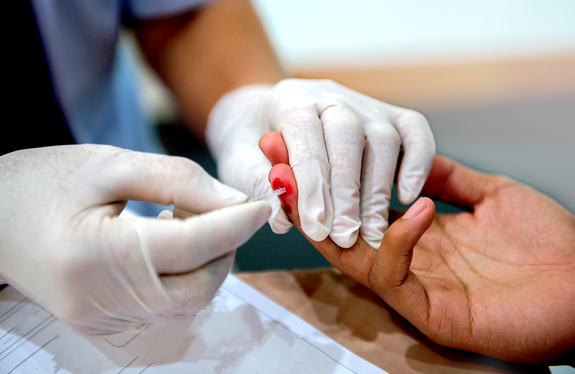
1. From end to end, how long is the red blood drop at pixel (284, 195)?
Approx. 2.2 cm.
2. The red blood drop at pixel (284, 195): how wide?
Approx. 0.9 cm.
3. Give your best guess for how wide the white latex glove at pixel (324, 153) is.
Approx. 9.9 cm.
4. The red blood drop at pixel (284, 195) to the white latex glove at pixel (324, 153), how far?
Approx. 3.6 cm.
